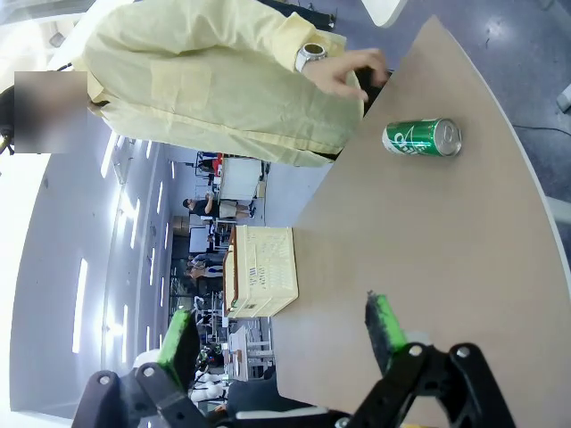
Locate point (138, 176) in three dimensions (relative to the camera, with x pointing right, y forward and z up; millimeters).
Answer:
(-2382, 4804, 706)

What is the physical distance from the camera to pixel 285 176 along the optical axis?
4.273 metres

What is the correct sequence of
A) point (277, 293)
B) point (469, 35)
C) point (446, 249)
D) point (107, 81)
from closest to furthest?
point (446, 249), point (107, 81), point (277, 293), point (469, 35)

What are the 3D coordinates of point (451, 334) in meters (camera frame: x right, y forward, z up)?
(0.227, 0.384, -0.159)

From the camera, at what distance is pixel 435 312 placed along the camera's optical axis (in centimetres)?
42.1

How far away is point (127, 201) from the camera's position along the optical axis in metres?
4.431

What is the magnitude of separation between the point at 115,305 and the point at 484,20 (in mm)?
4760

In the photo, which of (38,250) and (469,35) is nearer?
(469,35)

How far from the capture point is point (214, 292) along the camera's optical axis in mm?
5149

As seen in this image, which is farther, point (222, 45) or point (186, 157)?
point (186, 157)

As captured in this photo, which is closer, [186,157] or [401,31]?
[401,31]

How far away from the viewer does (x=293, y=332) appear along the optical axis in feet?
3.476

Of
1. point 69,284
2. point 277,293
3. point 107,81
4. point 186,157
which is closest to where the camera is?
point 107,81

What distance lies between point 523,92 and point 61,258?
3.566m

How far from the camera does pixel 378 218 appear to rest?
23.34 inches

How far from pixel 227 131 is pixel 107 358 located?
3.912 m

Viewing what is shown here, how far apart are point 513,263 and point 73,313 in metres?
3.480

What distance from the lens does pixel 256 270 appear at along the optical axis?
1010mm

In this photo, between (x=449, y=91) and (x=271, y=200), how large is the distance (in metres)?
4.571

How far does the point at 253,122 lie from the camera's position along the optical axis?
728 mm

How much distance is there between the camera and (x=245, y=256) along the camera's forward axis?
3.342ft

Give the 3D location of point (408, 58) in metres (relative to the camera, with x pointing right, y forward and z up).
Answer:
(0.218, 0.497, 0.288)

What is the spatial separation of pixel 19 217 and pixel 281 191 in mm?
3263
